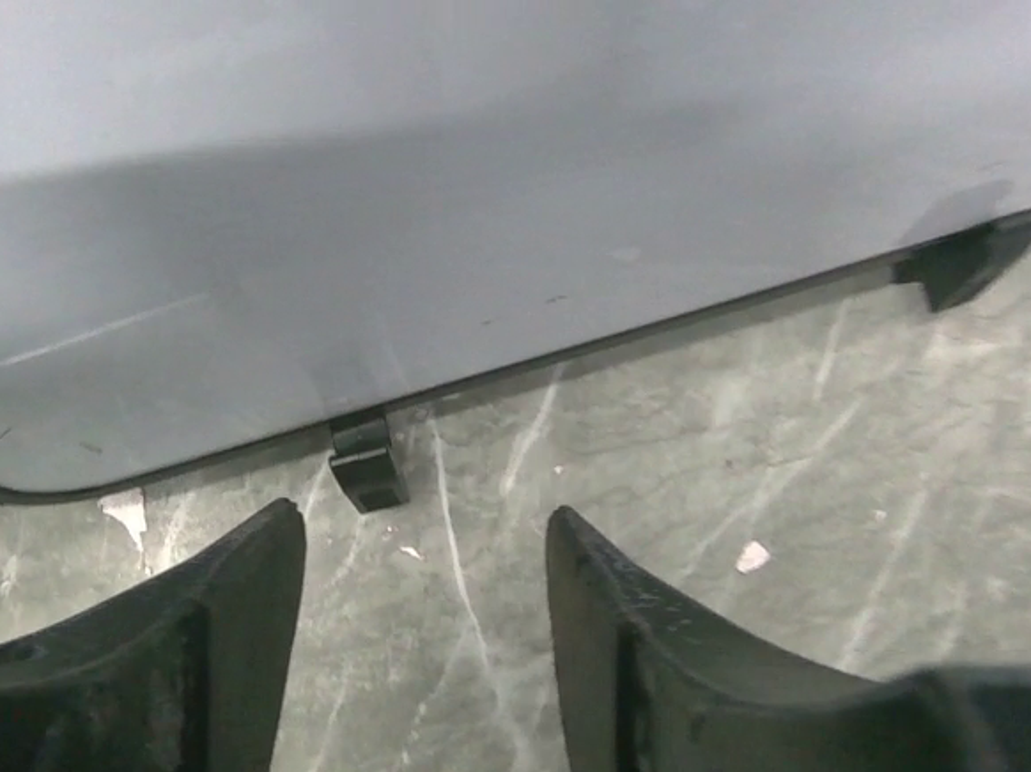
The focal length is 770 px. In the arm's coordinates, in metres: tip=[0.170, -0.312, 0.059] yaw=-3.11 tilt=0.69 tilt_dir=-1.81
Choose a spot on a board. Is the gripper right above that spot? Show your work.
Board: at (415, 213)
Spot straight below the gripper: (401, 476)
Error right in the image: about -0.006 m
Error up in the image: about 0.056 m
Image right, in the arm's axes = (cos(yaw), sin(yaw)) = (cos(-3.11), sin(-3.11)) = (-1.000, -0.032)
Image up, in the arm's axes = (-sin(yaw), cos(yaw)) = (0.032, -1.000)
Move = error right * image right + error up * image up = -0.006 * (-1.000, -0.032) + 0.056 * (0.032, -1.000) = (0.008, -0.056) m
Target = tip + move = (0.170, -0.312) + (0.008, -0.056) = (0.178, -0.368) m
Distance to move = sqrt(0.008^2 + (-0.056)^2) = 0.057 m
Lined up (within 0.02 m)? 0.057 >= 0.02, so no
